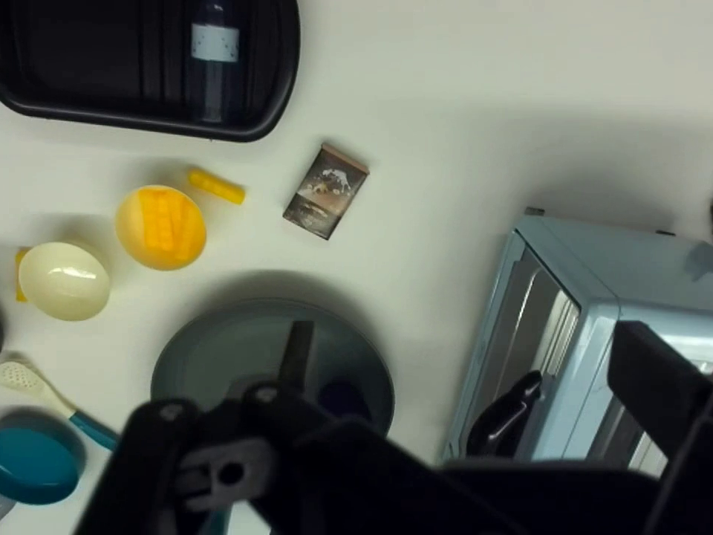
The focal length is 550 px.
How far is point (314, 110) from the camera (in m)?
0.476
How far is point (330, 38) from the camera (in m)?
0.452
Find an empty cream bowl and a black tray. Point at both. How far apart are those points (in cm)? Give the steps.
Empty cream bowl: pixel (63, 281), depth ≈ 52.3 cm
Black tray: pixel (137, 121), depth ≈ 45.1 cm
Difference across the image ≈ 16.8 cm
Depth difference = 52.3 − 45.1 = 7.2 cm
Total distance = √(difference across the image² + depth difference²) = √(16.8² + 7.2²) = 18.3 cm
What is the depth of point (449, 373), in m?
0.592
